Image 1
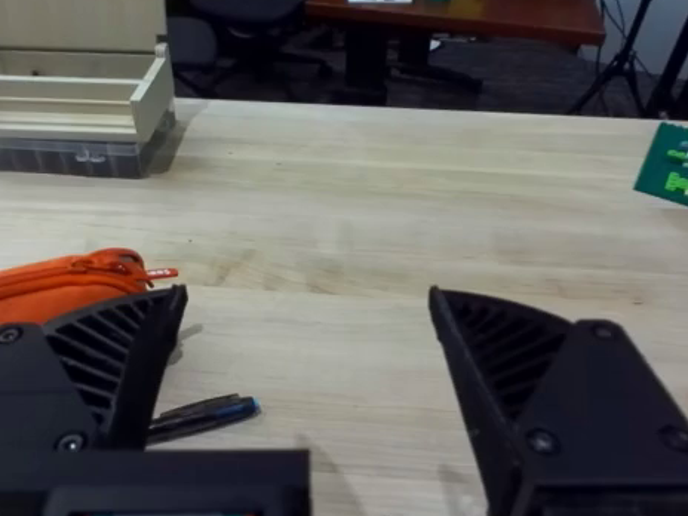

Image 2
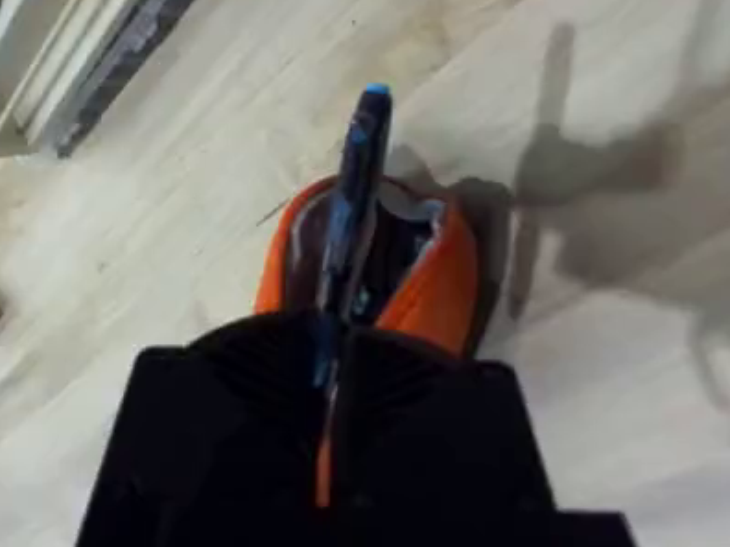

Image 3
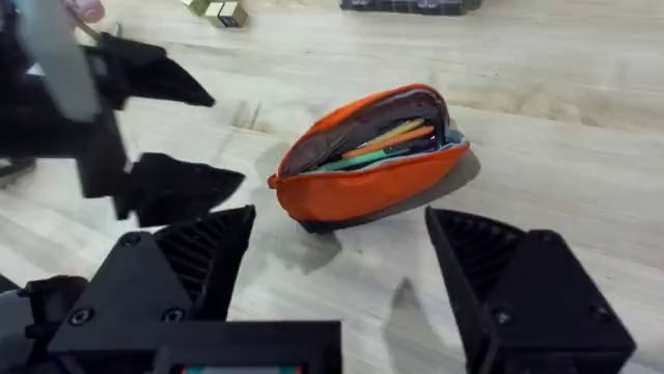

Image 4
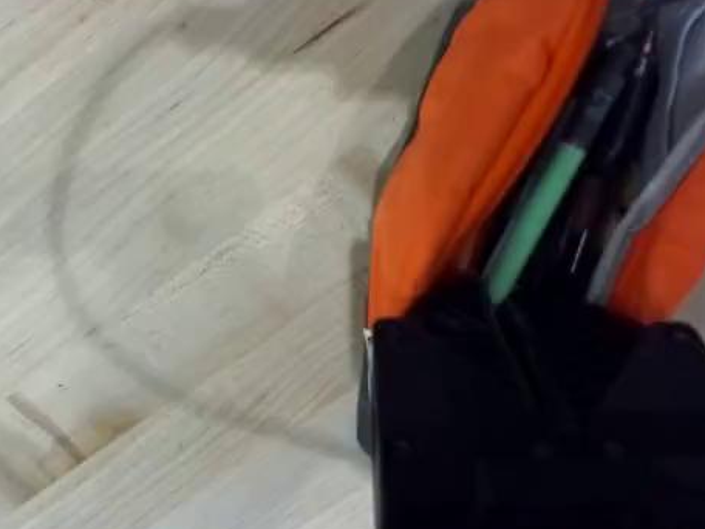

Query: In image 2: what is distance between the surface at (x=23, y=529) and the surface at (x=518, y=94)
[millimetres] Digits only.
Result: 651
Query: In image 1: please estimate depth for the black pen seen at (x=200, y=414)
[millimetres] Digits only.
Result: 311
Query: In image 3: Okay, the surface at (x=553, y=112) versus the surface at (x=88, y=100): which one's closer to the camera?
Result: surface at (x=88, y=100)
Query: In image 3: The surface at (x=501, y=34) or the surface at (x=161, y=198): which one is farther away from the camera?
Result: surface at (x=501, y=34)
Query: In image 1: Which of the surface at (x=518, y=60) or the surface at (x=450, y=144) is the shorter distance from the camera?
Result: surface at (x=450, y=144)
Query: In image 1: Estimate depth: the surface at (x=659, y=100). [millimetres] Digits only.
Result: 2364
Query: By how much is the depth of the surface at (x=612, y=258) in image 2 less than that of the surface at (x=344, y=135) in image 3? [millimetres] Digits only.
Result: 101
